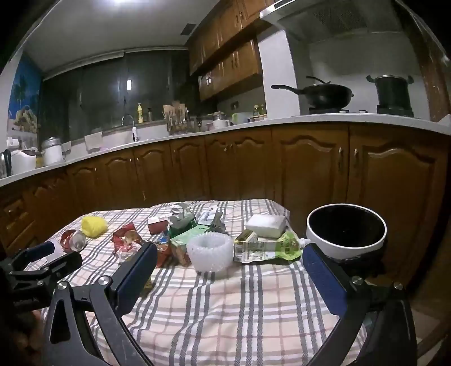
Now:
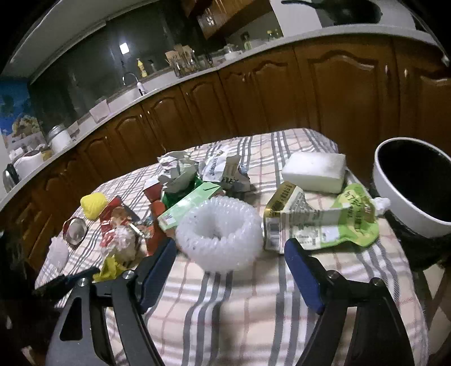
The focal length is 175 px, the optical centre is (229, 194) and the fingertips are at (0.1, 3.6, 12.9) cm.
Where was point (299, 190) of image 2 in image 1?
[254, 233]
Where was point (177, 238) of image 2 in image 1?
[187, 249]
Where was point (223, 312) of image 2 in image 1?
[212, 288]
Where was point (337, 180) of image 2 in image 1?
[277, 229]
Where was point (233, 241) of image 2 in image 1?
[219, 249]
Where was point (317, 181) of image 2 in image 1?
[265, 230]
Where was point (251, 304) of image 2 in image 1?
[227, 283]
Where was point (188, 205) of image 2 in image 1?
[190, 235]
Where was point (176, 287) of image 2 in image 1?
[178, 281]
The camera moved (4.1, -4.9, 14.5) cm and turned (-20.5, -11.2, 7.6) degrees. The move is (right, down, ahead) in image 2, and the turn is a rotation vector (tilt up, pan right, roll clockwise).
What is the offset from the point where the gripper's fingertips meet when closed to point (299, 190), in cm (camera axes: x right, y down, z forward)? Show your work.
In image 1: (254, 233)
Lens distortion: too large to triangulate
Depth by eye ≈ 17.8 cm
Right of the camera ≈ 7.6 cm
Down from the camera ≈ -0.4 cm
Offset = (right, down, depth) - fingertips = (7.6, -0.4, 17.8) - (0.1, 3.6, 12.9) = (7.5, -4.0, 4.9) cm
Between the fingers? no
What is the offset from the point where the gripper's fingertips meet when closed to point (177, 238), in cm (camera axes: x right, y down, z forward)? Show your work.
In image 1: (187, 249)
Lens distortion: small
Corrected for the turn = (187, 249) rotated by (20.5, 11.2, -7.6) degrees = (226, 187)
Disparity in y = 187 - 238 = -51 px
Pixels from centre = 187 - 194 = -7 px
Depth = (focal length × move down - pixels from centre × move ahead) / disparity = (175 × (-4.9) - (-7) × 14.5) / (-51) = (-857.5 - (-101.5)) / (-51) = -756 / (-51) = 14.8 cm
Right of the camera ≈ -4.6 cm
Down from the camera ≈ 3.9 cm
Offset = (right, down, depth) - fingertips = (-4.6, 3.9, 14.8) - (0.1, 3.6, 12.9) = (-4.7, 0.3, 1.9) cm
Between the fingers? no
